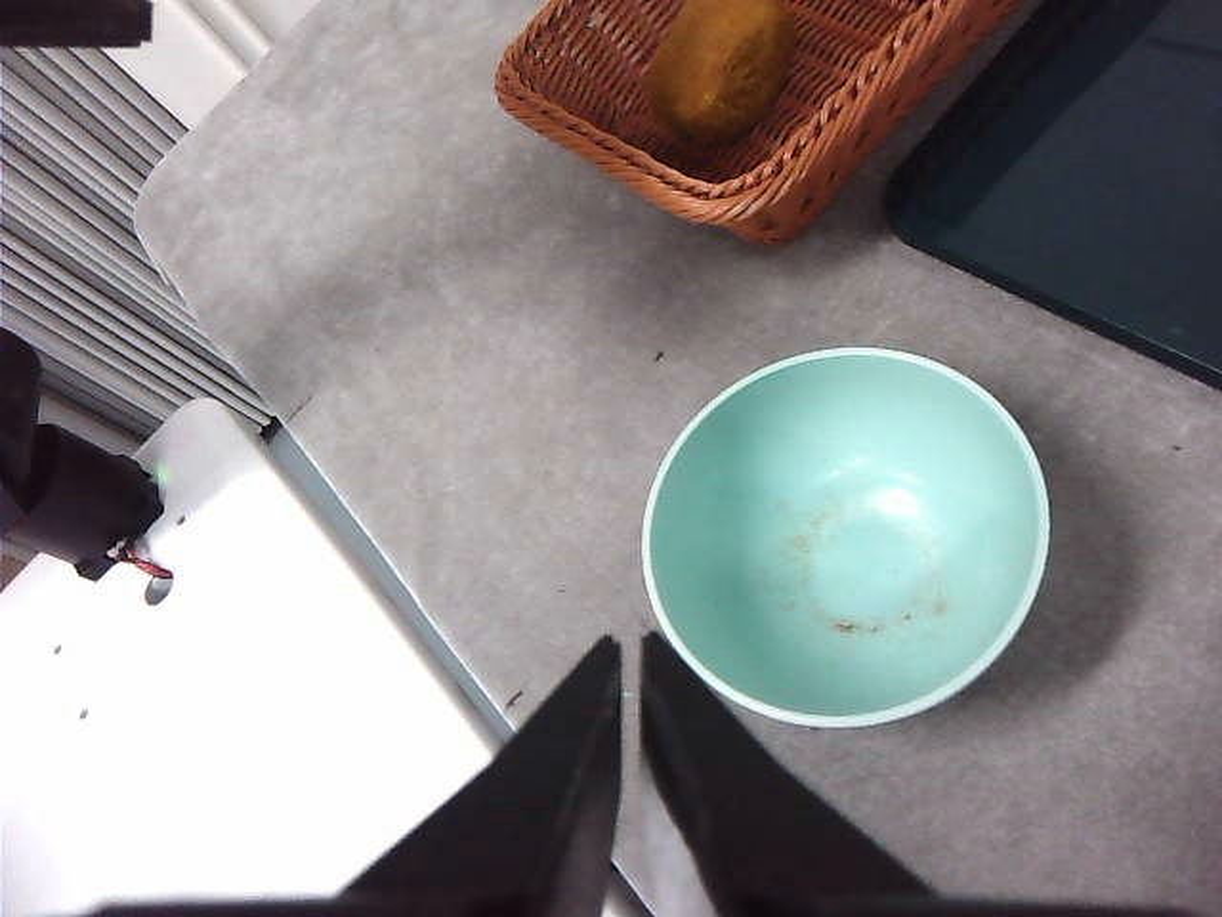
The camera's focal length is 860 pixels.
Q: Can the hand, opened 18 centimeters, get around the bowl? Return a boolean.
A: true
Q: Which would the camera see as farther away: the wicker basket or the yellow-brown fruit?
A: yellow-brown fruit
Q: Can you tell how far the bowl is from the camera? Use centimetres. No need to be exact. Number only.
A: 31
